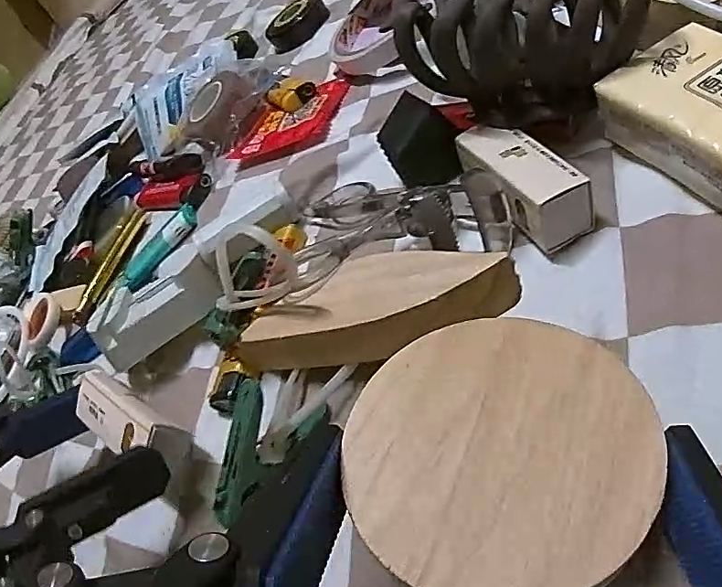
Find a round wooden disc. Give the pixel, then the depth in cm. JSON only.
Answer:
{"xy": [493, 421], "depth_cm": 11.0}

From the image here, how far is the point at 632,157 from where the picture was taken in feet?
0.55

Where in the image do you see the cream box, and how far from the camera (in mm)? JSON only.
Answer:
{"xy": [113, 412], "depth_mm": 187}

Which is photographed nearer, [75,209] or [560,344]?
[560,344]

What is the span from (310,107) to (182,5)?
1.522 ft

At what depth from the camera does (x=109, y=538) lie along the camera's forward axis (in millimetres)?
199

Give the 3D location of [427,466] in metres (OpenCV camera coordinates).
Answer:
(0.012, 0.034, 0.107)

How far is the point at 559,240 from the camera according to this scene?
16.0cm

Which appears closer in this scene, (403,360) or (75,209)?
(403,360)

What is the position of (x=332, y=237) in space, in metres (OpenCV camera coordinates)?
(-0.012, -0.022, 0.224)

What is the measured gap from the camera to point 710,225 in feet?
0.46

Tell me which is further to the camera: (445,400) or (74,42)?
(74,42)

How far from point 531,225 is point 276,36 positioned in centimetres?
29.6

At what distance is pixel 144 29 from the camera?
63.7 centimetres

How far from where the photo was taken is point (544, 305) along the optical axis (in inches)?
6.14

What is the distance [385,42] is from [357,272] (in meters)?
0.14

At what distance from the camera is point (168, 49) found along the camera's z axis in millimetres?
536

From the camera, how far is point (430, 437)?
0.11 metres

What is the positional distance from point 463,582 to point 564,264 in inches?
4.00
